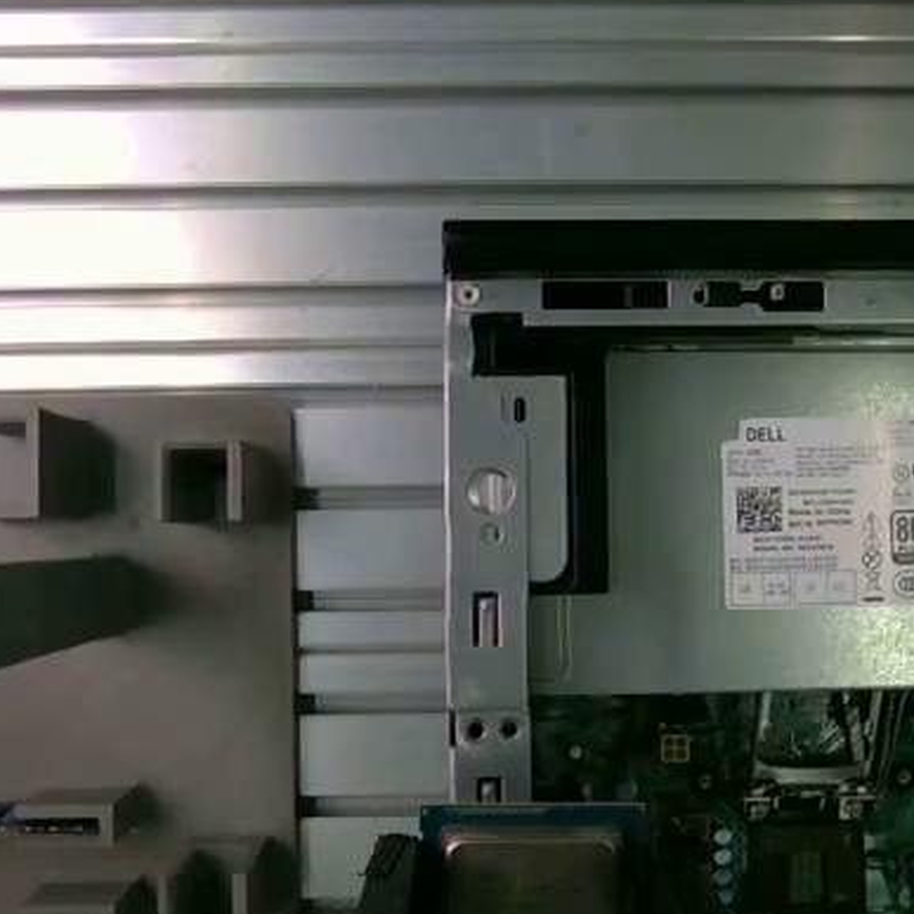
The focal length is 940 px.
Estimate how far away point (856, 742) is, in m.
0.348
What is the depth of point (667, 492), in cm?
20.8
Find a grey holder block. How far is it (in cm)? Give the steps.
Position in the image: (50, 471)
Endpoints: (30, 412), (35, 518)
Span in pixels = √((35 - 30)² + (518 - 412)²) = 106 px
True span ≈ 3.7 cm
Distance = focal length · true span / span in pixels = 940 · 3.7 / 106 = 32.8 cm
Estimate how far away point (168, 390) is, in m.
0.367
